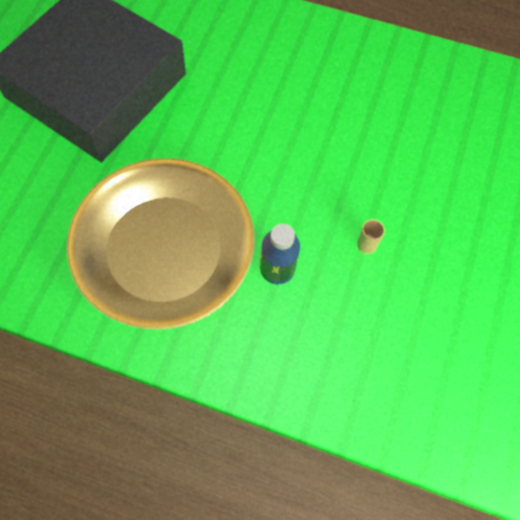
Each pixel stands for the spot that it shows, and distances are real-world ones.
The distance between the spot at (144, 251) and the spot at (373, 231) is 336 millimeters.
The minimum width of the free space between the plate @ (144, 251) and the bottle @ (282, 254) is 11 millimeters.
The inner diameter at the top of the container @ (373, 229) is 28 millimeters.
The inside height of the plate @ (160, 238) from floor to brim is 33 millimeters.
